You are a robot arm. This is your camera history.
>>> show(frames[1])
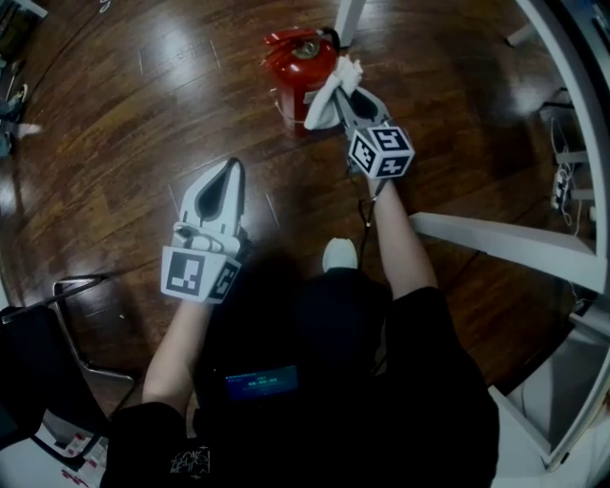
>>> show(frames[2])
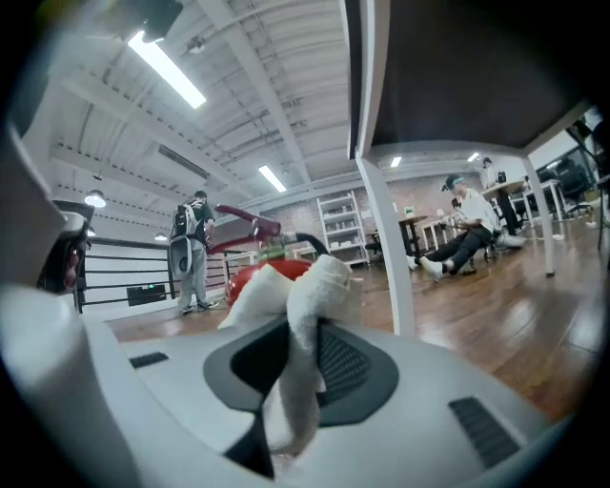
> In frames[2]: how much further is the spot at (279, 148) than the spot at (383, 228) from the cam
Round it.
2.6 m
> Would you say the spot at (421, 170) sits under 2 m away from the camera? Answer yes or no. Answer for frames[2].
No
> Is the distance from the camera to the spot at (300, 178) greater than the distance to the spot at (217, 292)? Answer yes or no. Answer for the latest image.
Yes
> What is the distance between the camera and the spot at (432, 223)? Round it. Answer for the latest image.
3.3 m
